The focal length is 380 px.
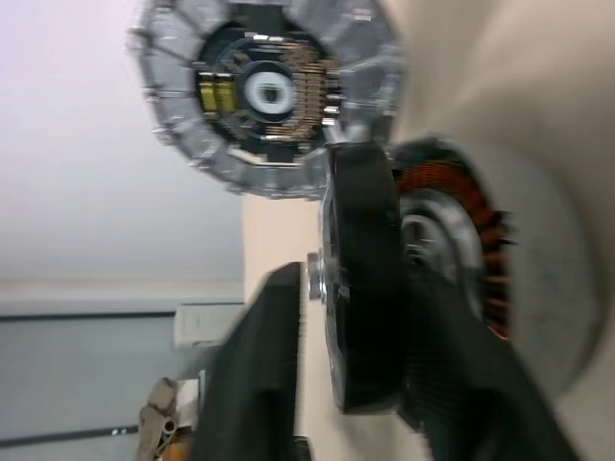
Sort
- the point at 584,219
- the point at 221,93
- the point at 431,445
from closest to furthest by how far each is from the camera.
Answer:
the point at 431,445, the point at 584,219, the point at 221,93

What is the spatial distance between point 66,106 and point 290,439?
3.514 feet

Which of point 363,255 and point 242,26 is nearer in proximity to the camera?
point 363,255

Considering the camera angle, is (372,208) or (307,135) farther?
(307,135)

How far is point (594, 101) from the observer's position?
0.095 meters

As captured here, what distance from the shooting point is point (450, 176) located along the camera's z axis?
105mm

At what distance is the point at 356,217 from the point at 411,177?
0.059 metres

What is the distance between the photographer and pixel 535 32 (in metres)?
0.112

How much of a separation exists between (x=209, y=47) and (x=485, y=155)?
90 millimetres

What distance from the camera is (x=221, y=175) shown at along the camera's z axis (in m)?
0.157

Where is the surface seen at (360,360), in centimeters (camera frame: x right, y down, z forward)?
(1.1, 2.6, 7.6)

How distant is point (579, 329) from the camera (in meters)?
0.088

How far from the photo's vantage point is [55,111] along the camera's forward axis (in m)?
0.907

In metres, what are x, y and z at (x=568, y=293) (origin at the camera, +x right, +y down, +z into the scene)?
(0.060, 0.014, 0.086)

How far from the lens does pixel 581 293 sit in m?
0.087

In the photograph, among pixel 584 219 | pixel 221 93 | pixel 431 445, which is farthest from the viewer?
pixel 221 93

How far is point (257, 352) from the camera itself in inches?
2.50

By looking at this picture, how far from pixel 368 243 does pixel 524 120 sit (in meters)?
0.077

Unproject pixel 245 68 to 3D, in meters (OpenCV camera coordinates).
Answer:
(-0.020, -0.056, 0.128)

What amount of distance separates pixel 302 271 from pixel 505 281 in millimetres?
46

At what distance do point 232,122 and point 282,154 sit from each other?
23mm

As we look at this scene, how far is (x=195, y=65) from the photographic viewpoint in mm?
126

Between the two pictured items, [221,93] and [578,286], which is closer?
[578,286]
